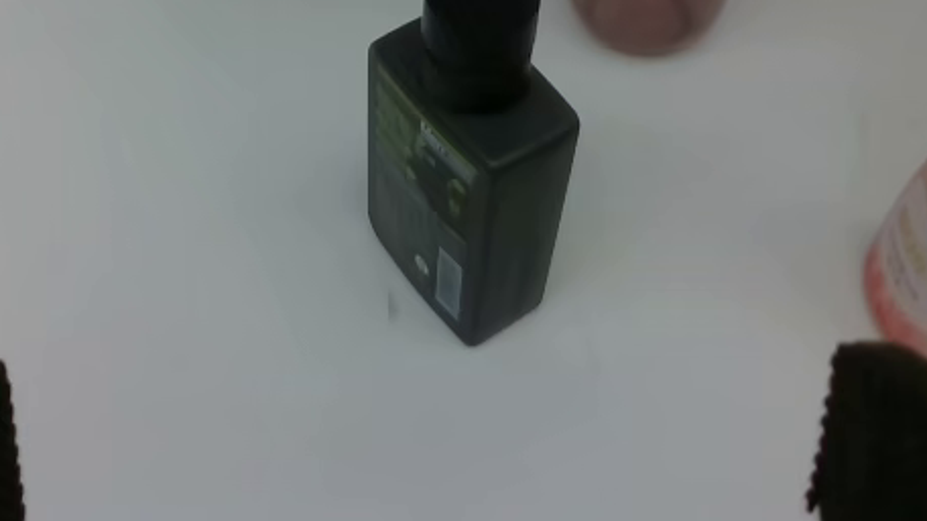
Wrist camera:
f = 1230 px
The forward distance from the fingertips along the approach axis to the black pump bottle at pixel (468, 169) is 20 cm.
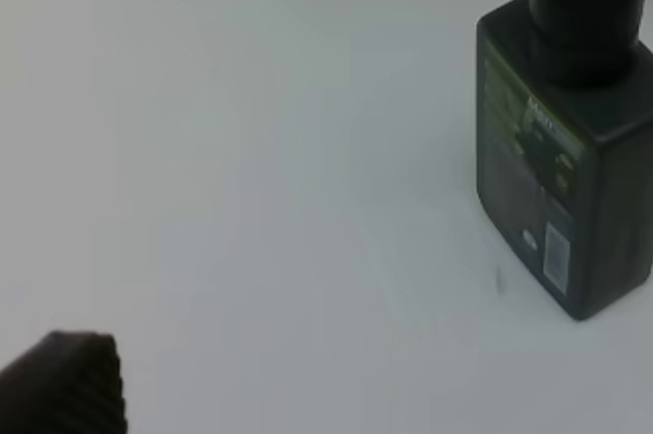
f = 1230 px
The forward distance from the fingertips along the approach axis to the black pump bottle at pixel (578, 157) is 20 cm.
